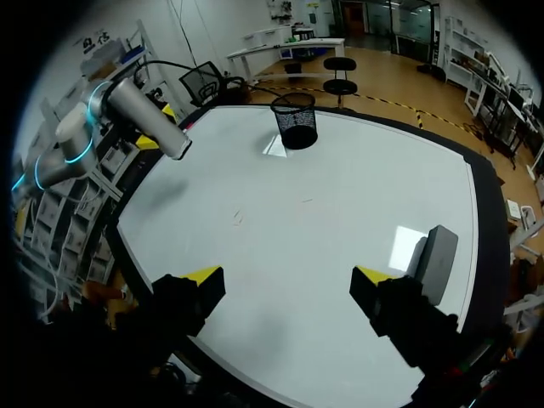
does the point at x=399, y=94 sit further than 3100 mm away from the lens no
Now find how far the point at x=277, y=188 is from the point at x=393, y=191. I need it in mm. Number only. 211
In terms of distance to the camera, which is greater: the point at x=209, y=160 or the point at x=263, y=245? point at x=209, y=160
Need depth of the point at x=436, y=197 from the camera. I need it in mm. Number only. 242
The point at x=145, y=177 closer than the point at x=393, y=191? no
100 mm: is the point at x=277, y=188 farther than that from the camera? yes
